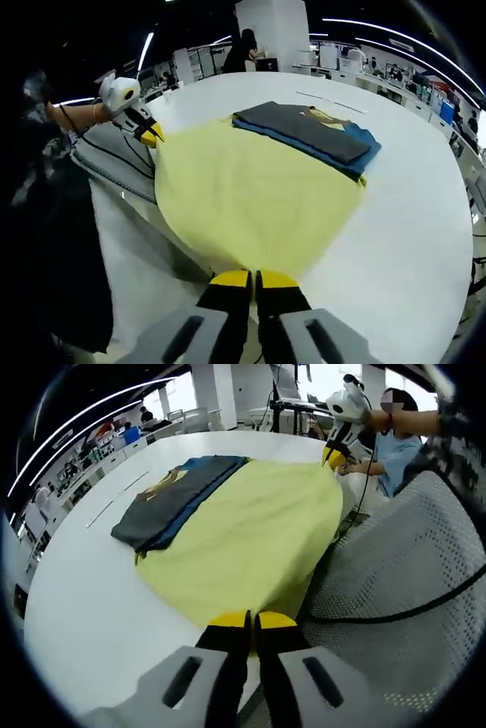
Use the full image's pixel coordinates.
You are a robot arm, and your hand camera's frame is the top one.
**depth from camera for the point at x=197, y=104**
The point at x=197, y=104 sits 0.566 meters from the camera.

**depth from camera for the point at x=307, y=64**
The point at x=307, y=64 sits 1.829 meters from the camera.

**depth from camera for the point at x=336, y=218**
The point at x=336, y=218 sits 0.156 meters from the camera.

